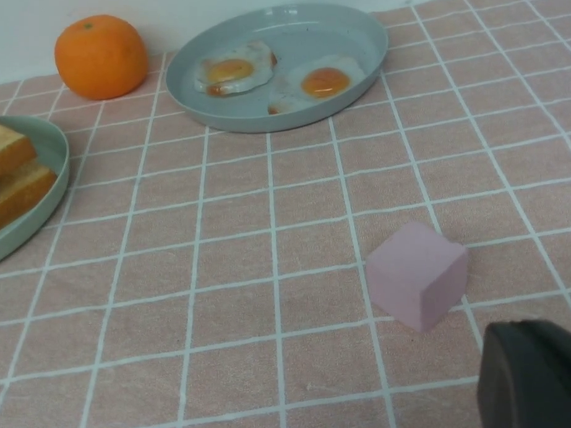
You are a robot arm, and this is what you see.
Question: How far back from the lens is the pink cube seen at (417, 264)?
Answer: ~25.9cm

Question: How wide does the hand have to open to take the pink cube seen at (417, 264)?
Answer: ~4.9cm

